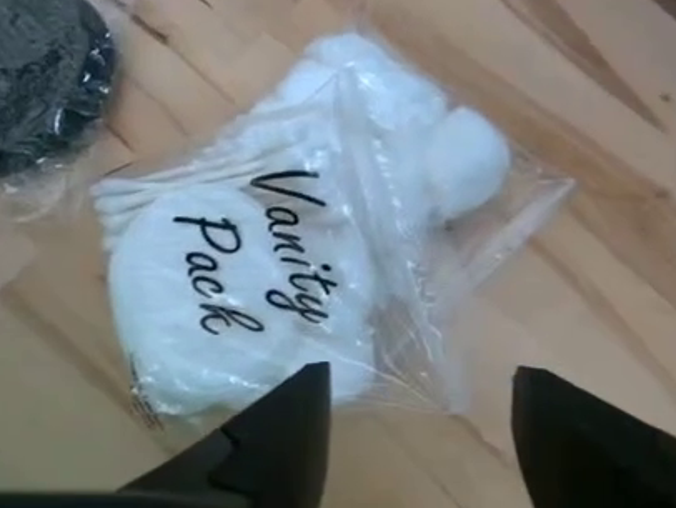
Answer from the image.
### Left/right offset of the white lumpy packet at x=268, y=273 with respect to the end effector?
Roughly 3.8 cm left for the white lumpy packet at x=268, y=273.

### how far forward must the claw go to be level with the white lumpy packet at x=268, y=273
I'd say 4.4 cm.

